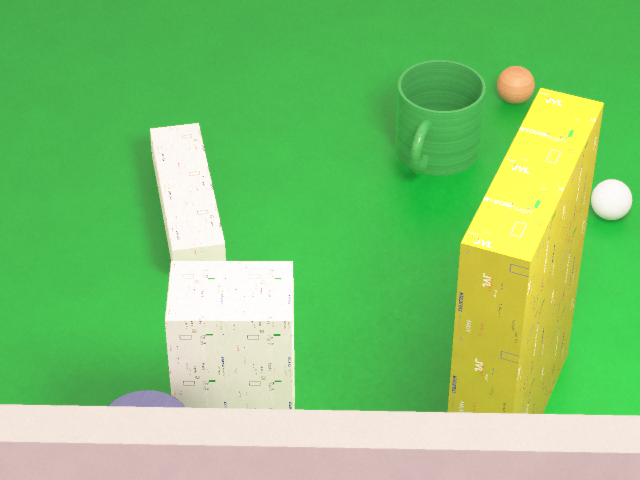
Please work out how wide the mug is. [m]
0.08 metres
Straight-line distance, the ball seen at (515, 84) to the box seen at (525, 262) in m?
0.60 metres
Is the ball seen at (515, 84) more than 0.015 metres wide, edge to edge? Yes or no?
Yes
